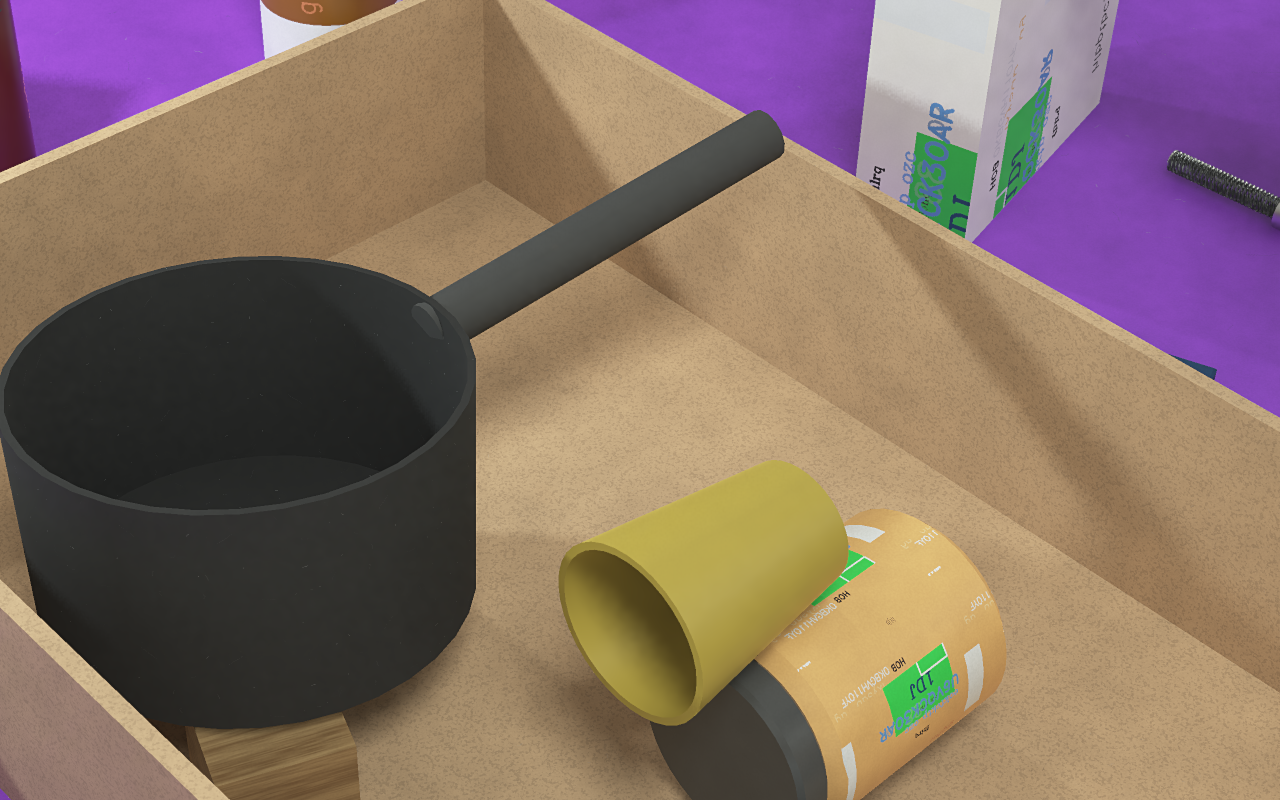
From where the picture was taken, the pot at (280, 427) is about 35.8 in away.
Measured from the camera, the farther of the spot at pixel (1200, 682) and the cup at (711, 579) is the spot at pixel (1200, 682).
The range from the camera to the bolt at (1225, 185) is 44.9 in.
